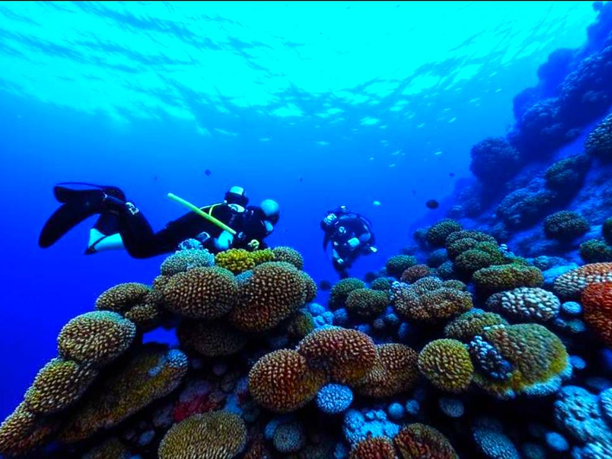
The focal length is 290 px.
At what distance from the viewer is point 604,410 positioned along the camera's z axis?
277cm

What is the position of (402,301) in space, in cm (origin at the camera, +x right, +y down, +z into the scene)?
(139, 106, 441)

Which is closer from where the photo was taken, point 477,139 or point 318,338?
point 318,338

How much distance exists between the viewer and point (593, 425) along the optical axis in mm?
2746

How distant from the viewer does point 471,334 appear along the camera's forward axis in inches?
137

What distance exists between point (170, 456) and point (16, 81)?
48535 millimetres

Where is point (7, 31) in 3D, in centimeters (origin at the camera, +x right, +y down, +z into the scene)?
(-2577, -1702, 2302)

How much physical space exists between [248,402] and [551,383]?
3258 mm

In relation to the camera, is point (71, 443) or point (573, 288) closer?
point (71, 443)

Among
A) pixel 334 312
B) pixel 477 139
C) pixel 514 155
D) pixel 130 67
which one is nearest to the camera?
pixel 334 312

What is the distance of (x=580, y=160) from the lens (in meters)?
10.9

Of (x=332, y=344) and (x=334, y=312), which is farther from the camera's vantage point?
(x=334, y=312)

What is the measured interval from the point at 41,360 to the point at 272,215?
108ft

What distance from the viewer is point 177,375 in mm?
3715

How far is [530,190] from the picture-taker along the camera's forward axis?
12.4 m

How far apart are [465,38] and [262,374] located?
3468cm

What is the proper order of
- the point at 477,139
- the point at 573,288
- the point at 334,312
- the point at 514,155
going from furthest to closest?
the point at 477,139, the point at 514,155, the point at 334,312, the point at 573,288

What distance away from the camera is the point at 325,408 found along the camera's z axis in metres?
3.22

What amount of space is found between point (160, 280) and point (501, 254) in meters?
5.69

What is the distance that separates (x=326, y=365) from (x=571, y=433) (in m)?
2.24

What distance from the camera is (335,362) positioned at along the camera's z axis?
342 cm

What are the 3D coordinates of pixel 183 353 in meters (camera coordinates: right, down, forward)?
(-1.72, 1.72, 3.90)

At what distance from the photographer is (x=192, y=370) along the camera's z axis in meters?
4.13
